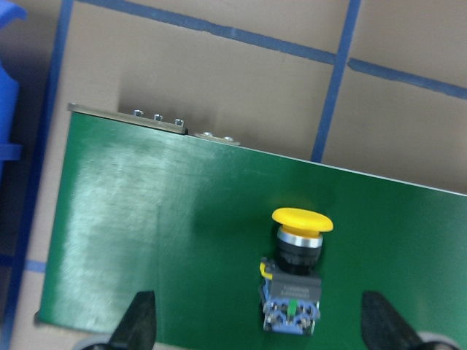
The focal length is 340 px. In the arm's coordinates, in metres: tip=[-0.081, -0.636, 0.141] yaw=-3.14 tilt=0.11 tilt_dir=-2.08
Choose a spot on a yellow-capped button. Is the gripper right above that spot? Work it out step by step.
Yellow-capped button: at (302, 222)
Going straight down, the gripper lands at: (247, 254)
Error right in the picture: about 0.036 m
Error up in the picture: about 0.024 m
Picture right, in the arm's axes = (cos(yaw), sin(yaw)) = (cos(-3.14), sin(-3.14)) = (-1.000, -0.002)
Picture up, in the arm's axes = (-sin(yaw), cos(yaw)) = (0.002, -1.000)
Move = error right * picture right + error up * picture up = 0.036 * (-1.000, -0.002) + 0.024 * (0.002, -1.000) = (-0.036, -0.024) m
Target = tip + move = (-0.081, -0.636) + (-0.036, -0.024) = (-0.117, -0.660) m
Distance to move = sqrt((-0.036)^2 + (-0.024)^2) = 0.043 m
Lined up (within 0.02 m)? 0.043 >= 0.02, so no
